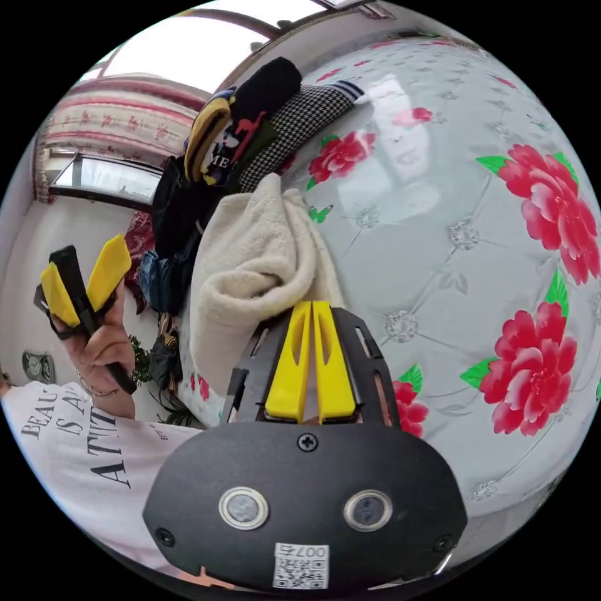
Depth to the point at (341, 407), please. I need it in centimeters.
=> 5.9 cm
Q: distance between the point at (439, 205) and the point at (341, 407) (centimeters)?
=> 21.8 cm
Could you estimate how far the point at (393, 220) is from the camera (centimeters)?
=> 17.6 cm
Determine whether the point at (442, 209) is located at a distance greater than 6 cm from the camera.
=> Yep
